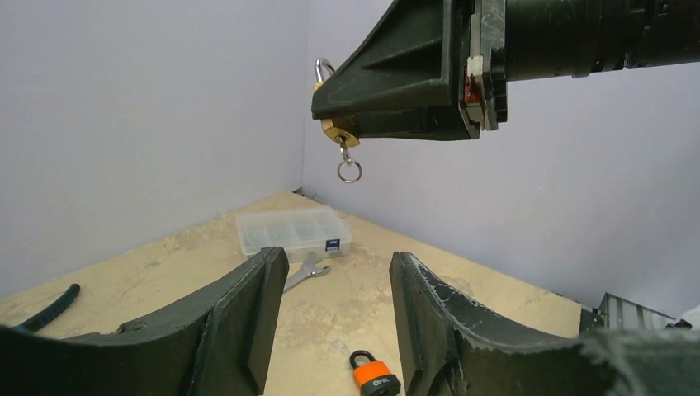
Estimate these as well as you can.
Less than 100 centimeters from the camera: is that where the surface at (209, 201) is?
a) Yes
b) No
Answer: a)
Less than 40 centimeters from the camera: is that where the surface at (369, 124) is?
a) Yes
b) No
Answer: a)
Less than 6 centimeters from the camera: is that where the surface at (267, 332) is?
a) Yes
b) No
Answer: b)
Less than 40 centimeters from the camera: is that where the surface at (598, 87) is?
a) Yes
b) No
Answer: b)
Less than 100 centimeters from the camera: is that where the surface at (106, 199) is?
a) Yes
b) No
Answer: a)
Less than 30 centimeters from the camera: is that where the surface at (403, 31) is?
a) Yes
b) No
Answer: a)
